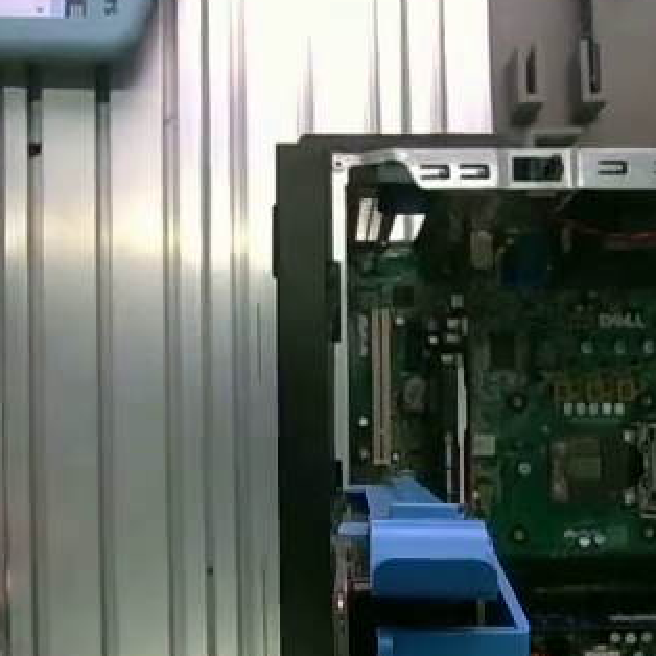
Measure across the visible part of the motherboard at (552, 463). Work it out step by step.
Physical span ≈ 21.6 cm
Edges: (552, 232), (552, 636)
Span in pixels = 636 − 232 = 404 px
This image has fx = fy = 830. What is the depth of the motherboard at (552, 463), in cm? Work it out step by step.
Distance from the camera = focal length × physical span / span in pixels = 830 × 21.6 / 404 = 44.4 cm
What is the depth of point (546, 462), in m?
0.47
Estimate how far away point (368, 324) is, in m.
0.47
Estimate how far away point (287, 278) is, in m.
0.31
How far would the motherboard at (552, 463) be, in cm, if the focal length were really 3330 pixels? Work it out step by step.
Distance from the camera = focal length × physical span / span in pixels = 3330 × 21.6 / 404 = 178.0 cm
